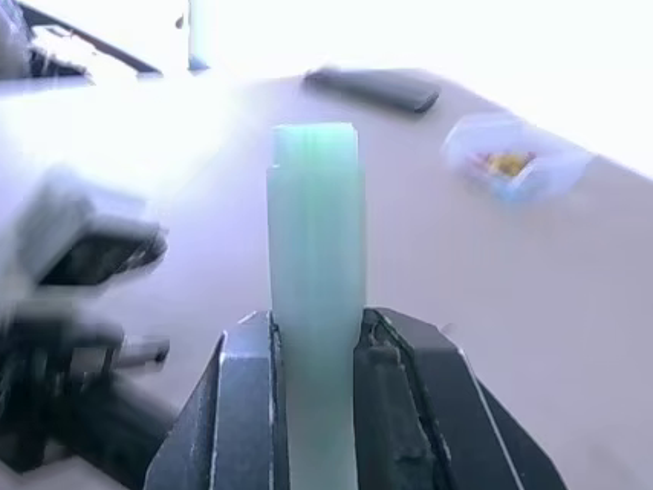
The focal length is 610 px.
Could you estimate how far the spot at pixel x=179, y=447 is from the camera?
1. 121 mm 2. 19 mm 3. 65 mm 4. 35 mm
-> 3
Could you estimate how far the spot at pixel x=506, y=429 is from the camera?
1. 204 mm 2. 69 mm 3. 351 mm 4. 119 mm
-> 2
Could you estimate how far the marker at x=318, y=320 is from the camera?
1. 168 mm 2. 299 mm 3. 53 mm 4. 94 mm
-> 4
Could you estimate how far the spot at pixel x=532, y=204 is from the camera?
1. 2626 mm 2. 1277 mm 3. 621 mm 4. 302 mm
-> 3
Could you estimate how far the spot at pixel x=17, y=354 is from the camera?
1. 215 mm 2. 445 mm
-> 1
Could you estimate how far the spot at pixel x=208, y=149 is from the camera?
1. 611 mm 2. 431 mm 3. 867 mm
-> 1
